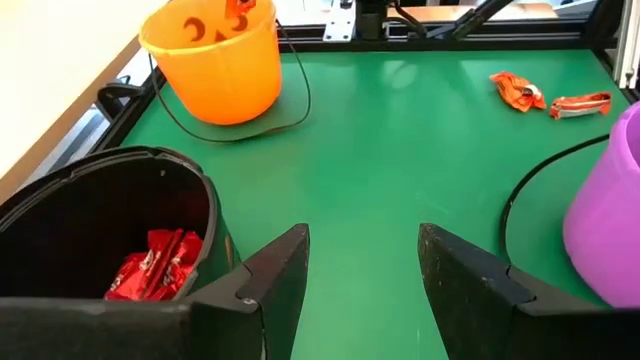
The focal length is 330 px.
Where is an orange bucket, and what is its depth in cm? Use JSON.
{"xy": [214, 51], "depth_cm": 36.1}
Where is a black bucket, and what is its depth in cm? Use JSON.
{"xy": [78, 218], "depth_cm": 27.7}
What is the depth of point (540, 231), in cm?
33.2
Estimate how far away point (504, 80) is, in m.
0.464
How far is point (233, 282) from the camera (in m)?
0.066
